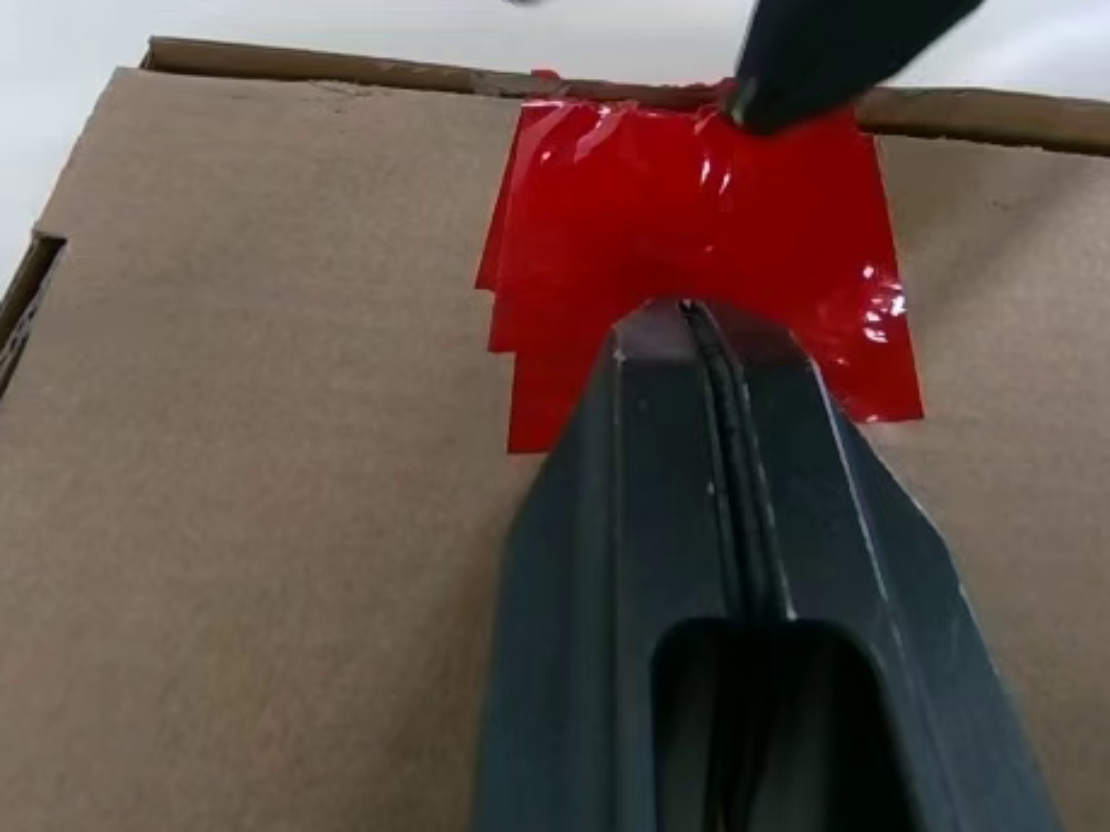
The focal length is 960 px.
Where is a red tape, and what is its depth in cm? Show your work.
Location: (568, 223)
Edge pixels: (476, 281), (894, 245)
Size in pixels = sqrt((894 - 476)^2 + (281 - 245)^2) = 420 px
Real size: about 4.8 cm
Distance from the camera = focal length * real size / size in pixels = 960 * 4.8 / 420 = 11.0 cm
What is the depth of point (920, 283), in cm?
10.8
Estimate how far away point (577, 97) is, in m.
0.123
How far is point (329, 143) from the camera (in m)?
0.115
